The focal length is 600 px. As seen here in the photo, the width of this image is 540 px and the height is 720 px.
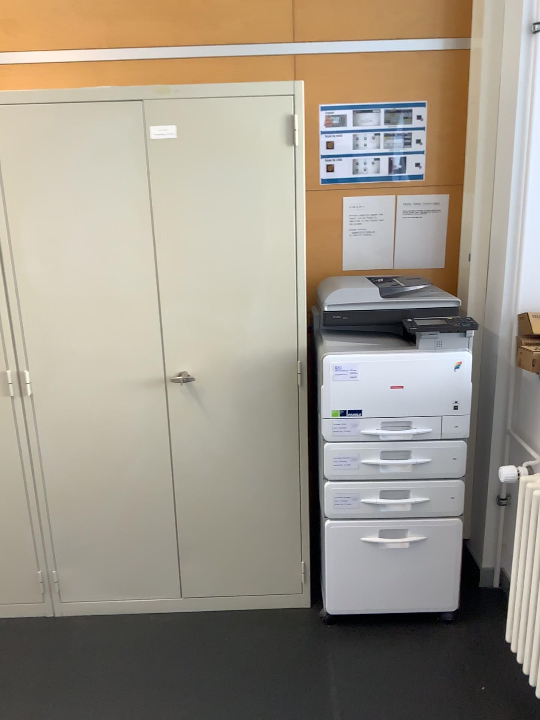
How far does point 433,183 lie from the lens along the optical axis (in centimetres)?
242

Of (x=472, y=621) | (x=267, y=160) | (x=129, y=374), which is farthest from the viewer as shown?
(x=472, y=621)

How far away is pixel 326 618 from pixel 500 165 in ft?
5.79

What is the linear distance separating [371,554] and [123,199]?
148cm

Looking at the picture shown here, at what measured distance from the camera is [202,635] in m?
2.20

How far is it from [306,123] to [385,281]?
2.32 ft

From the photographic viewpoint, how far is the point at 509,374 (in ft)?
7.18

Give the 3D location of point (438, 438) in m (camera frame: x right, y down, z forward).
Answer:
(0.58, 0.29, 2.03)

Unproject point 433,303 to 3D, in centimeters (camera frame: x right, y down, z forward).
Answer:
(56, -17, 205)

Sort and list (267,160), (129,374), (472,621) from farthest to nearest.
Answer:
(472,621), (129,374), (267,160)

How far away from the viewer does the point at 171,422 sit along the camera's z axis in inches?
83.7

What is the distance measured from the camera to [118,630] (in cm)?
224

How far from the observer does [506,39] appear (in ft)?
6.42

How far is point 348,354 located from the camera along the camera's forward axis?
1924mm

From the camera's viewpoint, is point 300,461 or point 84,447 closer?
point 84,447

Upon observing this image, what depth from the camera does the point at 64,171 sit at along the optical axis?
190cm

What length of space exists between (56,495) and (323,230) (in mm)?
1465

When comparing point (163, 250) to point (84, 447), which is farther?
point (84, 447)

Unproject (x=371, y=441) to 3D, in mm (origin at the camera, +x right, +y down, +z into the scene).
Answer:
(346, 302, 2021)

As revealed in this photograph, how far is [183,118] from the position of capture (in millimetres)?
1871

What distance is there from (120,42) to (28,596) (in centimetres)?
217

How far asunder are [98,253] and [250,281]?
51cm

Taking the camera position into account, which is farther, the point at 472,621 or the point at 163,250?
the point at 472,621
